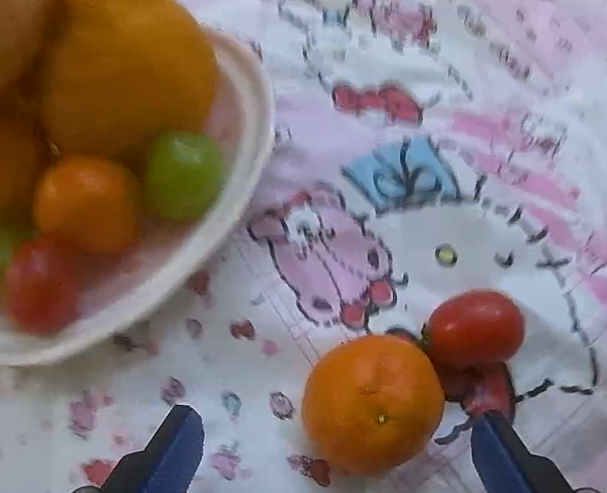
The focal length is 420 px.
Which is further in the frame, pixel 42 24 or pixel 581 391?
pixel 581 391

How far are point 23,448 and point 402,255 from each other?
0.573 ft

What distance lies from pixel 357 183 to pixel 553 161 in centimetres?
10.2

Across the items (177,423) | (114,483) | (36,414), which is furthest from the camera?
(36,414)

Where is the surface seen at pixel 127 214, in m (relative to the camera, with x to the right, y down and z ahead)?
(-0.065, -0.013, 0.145)

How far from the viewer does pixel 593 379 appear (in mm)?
134

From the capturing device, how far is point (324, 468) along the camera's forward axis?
5.05 inches

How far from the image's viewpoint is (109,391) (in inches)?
5.43

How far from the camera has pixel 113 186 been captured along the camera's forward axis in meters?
0.141

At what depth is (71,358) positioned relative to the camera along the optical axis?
0.467 feet

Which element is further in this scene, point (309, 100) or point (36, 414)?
point (309, 100)

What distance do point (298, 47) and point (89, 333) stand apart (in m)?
0.185

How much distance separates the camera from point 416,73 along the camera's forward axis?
0.693ft

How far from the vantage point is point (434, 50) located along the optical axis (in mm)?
218

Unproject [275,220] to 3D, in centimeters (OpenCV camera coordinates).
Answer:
(-1.1, -1.1, 16.9)

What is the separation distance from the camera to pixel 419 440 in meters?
0.109

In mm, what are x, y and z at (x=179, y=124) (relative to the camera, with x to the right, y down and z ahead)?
(-50, -50, 158)

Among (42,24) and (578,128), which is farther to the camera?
(578,128)

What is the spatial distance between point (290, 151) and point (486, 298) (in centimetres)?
10.4

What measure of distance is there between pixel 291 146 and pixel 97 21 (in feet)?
0.332

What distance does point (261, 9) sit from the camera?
23.7cm

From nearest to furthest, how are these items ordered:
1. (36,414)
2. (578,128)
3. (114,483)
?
(114,483)
(36,414)
(578,128)
